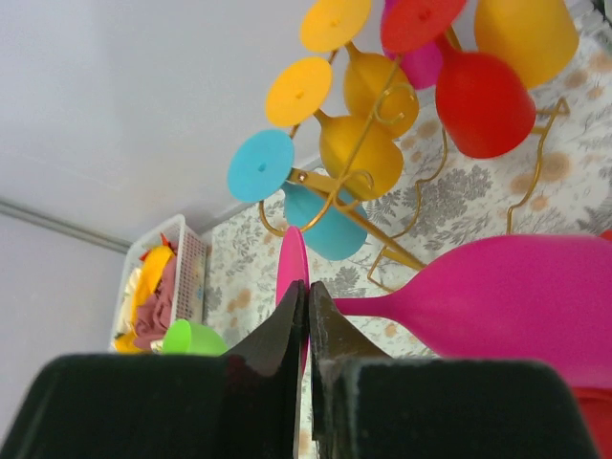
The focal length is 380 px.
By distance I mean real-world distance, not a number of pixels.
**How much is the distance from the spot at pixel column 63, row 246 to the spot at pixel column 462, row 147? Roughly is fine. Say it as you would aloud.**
one hundred centimetres

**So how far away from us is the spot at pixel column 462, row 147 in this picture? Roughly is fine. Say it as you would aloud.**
thirty-nine centimetres

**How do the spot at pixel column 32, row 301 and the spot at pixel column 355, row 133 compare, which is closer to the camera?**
the spot at pixel column 355, row 133

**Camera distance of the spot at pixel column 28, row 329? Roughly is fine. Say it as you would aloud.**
eighty-four centimetres

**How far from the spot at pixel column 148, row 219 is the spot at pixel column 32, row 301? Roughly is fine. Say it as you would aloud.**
thirty-two centimetres

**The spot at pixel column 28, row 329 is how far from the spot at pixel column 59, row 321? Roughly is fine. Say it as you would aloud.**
seven centimetres

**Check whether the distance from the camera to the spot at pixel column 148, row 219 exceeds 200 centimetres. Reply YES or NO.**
NO

